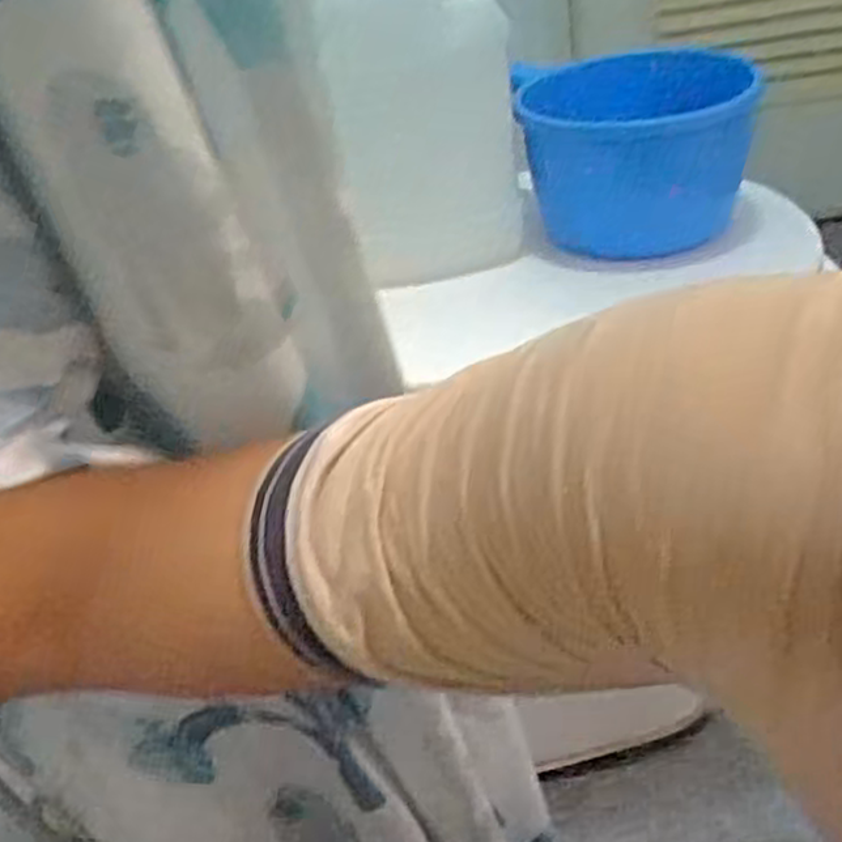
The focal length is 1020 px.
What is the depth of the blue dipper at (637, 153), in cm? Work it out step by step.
Opposite edges: (512, 103), (759, 102)
Physical size ≈ 21.8 cm
Apparent size = √((759 - 512)² + (103 - 102)²) = 247 px
Depth = focal length · physical size / apparent size = 1020 · 21.8 / 247 = 90.0 cm
